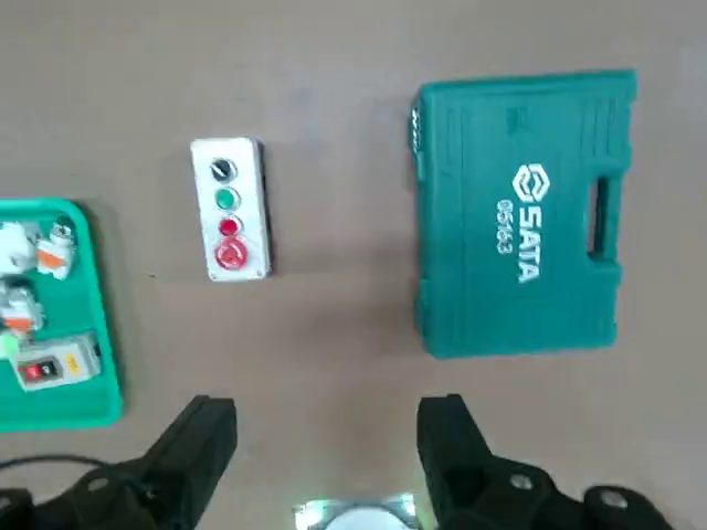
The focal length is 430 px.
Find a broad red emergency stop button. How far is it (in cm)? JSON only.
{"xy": [232, 253], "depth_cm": 51.1}
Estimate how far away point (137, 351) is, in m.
0.630
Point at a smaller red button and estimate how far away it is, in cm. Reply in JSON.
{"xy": [229, 225], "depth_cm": 51.1}
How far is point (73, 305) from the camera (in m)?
0.607
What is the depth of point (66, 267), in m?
0.575
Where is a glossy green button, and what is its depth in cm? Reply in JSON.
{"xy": [227, 198], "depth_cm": 50.4}
